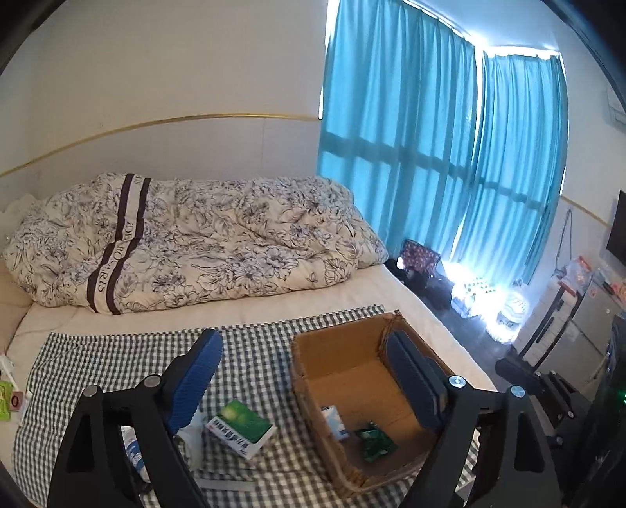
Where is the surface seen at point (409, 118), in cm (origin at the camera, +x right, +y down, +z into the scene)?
(78.5, -111.8, 141.7)

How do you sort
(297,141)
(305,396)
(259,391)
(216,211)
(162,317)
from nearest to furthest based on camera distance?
(305,396), (259,391), (162,317), (216,211), (297,141)

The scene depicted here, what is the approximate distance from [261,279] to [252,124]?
0.956 m

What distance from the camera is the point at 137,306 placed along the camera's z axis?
60.0 cm

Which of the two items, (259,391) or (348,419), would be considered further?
(259,391)

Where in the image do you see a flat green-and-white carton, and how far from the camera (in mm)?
(241, 424), 318 mm

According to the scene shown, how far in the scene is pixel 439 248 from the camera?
215.5 centimetres

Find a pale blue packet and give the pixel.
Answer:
[332, 420]

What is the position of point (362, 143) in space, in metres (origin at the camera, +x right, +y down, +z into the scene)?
(0.394, -0.843, 1.437)

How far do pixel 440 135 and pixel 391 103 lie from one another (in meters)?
0.570

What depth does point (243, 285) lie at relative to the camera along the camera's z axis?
68.9 centimetres

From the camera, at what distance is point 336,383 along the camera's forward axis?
0.469m

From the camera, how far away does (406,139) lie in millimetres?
1520

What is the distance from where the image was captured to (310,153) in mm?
1335

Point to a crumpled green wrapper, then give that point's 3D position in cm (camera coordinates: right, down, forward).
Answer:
(374, 442), at (12.1, 29.9, 32.3)

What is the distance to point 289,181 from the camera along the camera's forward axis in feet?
3.396

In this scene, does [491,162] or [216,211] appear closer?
[216,211]

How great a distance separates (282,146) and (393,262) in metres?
1.410

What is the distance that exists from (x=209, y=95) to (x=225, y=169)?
45.8cm

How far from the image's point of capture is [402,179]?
170.6 cm
